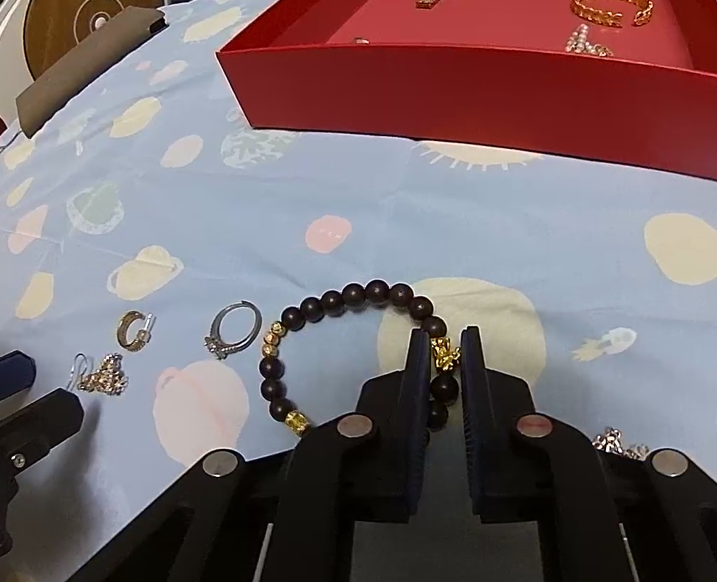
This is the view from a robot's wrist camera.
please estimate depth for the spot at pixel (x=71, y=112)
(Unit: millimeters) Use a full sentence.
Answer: Measured from the camera, the spot at pixel (x=71, y=112) is 337 millimeters away.
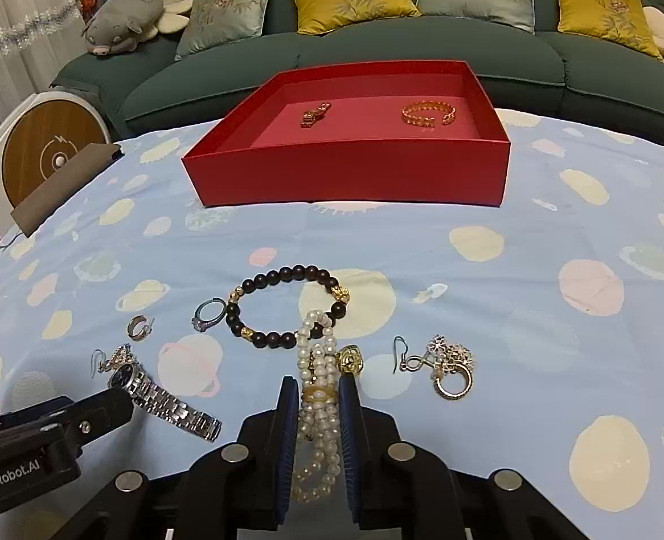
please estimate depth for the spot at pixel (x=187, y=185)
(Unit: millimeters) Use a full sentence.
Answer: Measured from the camera, the spot at pixel (x=187, y=185) is 321 millimeters away.
